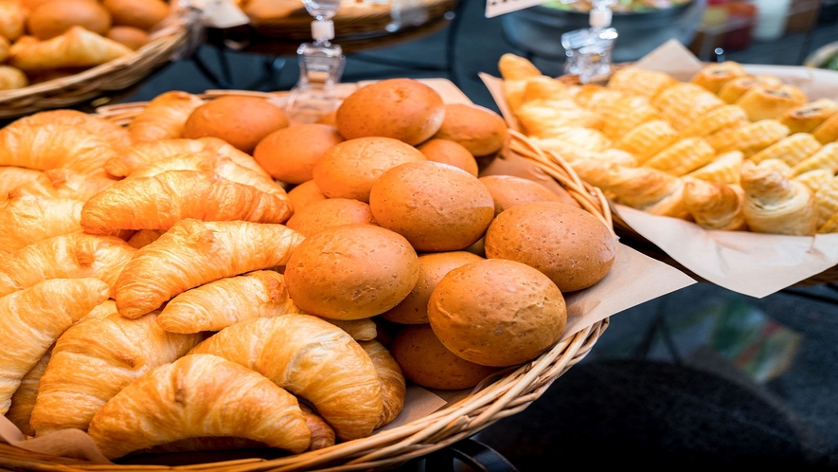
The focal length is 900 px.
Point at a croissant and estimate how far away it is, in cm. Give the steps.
Pixel: (200, 408)
Opposite edges: (96, 413), (298, 406)
Size in the image = √((298 − 96)² + (413 − 406)²) = 202 px
Real size ≈ 11.7 cm
Depth = focal length × real size ÷ size in the image = 900 × 11.7 ÷ 202 = 52.1 cm
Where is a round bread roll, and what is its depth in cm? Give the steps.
Pixel: (351, 272)
Opposite edges: (285, 281), (418, 263)
Size in the image = √((418 − 285)² + (281 − 263)²) = 134 px
Real size ≈ 8.5 cm
Depth = focal length × real size ÷ size in the image = 900 × 8.5 ÷ 134 = 57.1 cm
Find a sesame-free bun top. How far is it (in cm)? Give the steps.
Pixel: (497, 312)
Opposite edges: (428, 308), (566, 316)
Size in the image = √((566 − 428)² + (316 − 308)²) = 138 px
Real size ≈ 8.8 cm
Depth = focal length × real size ÷ size in the image = 900 × 8.8 ÷ 138 = 57.4 cm
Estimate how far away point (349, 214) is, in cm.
65.5
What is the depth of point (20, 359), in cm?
56.2
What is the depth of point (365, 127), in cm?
73.9
